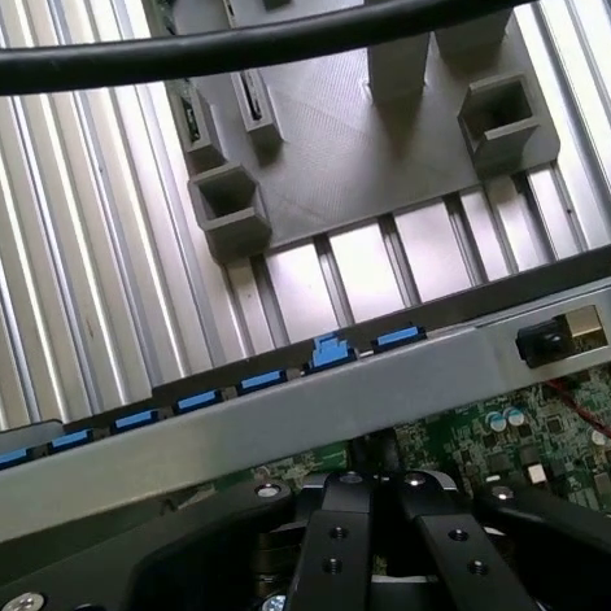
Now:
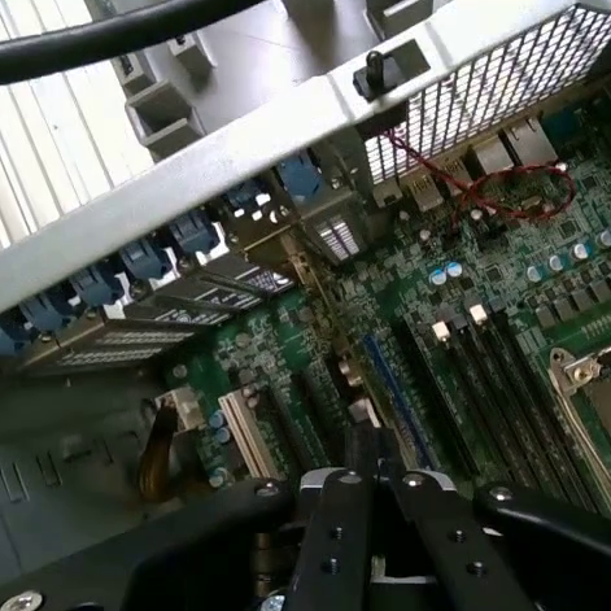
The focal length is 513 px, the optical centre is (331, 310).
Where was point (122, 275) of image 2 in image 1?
hidden
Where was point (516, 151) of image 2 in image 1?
hidden
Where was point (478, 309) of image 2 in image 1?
[537, 469]
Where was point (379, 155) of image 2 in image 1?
hidden
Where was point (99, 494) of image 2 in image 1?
out of view
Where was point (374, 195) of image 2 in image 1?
hidden
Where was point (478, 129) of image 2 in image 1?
hidden
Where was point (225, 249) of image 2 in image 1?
hidden
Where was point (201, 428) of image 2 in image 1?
hidden
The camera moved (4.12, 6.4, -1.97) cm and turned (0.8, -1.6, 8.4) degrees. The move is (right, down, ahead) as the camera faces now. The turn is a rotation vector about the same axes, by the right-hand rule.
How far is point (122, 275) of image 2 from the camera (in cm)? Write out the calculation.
Match in image 1: hidden, so can't triangulate
Depth ≈ 18.4 cm
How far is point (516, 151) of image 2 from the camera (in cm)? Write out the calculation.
Match in image 1: hidden, so can't triangulate
Depth ≈ 24.8 cm
